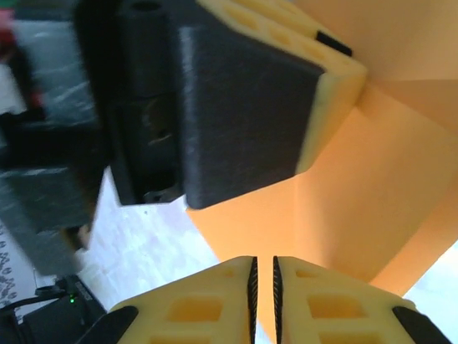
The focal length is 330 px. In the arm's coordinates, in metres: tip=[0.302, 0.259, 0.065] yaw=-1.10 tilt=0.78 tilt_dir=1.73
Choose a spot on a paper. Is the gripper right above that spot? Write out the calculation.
Paper: pixel (389, 186)
Going straight down, the gripper lands at: (360, 211)
Offset right in the image ~ 0.011 m
Offset up in the image ~ 0.013 m
Image right, in the arm's axes = (cos(yaw), sin(yaw)) = (cos(-1.10), sin(-1.10)) = (0.454, -0.891)
Image up, in the arm's axes = (-sin(yaw), cos(yaw)) = (0.891, 0.454)
Move = offset right * image right + offset up * image up = 0.011 * (0.454, -0.891) + 0.013 * (0.891, 0.454) = (0.017, -0.004) m
Target = tip + move = (0.302, 0.259) + (0.017, -0.004) = (0.319, 0.255) m
Distance to move = sqrt(0.017**2 + (-0.004)**2) = 0.017 m
Lined up (within 0.02 m)? 0.017 < 0.02, so yes
